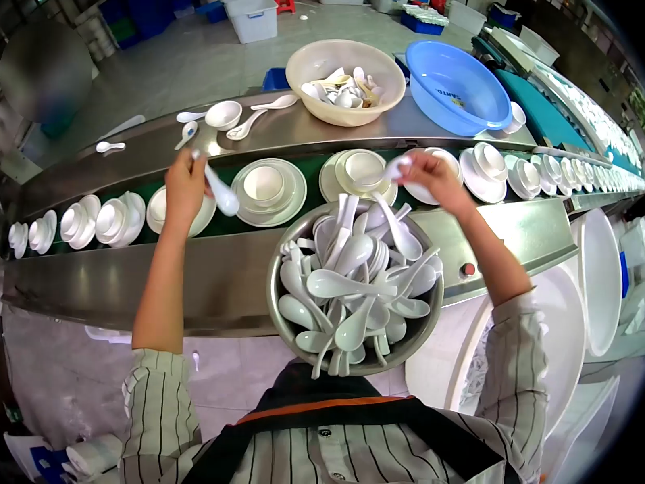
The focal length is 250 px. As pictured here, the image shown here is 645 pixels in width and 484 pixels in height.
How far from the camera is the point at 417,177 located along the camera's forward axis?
0.34m

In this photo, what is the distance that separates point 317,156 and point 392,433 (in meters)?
0.55

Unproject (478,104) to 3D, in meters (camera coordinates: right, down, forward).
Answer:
(0.491, -0.402, 0.556)

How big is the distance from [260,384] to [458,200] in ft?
3.99

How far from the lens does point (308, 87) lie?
52.8 centimetres

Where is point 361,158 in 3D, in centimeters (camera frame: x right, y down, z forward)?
(8.4, -17.3, 49.3)

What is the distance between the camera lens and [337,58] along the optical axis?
52.3cm

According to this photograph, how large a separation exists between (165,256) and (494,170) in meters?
0.69

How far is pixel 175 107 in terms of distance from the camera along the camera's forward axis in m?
1.56

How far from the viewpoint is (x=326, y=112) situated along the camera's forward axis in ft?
1.58

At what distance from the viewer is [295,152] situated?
558 mm

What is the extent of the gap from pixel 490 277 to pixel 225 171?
22.68 inches

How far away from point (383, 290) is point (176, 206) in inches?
11.45

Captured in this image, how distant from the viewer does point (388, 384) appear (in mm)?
1174

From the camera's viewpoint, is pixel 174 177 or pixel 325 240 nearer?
pixel 174 177

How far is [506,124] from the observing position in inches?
18.86

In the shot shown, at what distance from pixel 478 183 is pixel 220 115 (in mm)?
659

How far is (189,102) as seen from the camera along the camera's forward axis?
5.169 ft

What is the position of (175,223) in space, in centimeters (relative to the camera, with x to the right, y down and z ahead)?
(-18.6, -2.3, 27.5)
